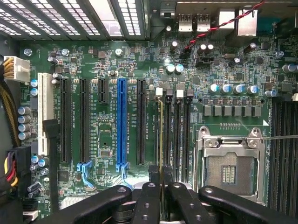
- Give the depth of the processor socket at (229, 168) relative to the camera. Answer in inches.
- Estimated at 7.8 inches.
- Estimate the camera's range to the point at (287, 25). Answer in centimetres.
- Its depth is about 18.5 centimetres.
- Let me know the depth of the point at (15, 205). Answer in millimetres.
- I'd estimate 176 millimetres.
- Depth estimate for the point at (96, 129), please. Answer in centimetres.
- Its depth is about 20.4 centimetres.
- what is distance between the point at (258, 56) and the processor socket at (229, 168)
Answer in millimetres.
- Close to 125 millimetres.
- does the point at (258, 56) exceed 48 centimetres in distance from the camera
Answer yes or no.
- No.
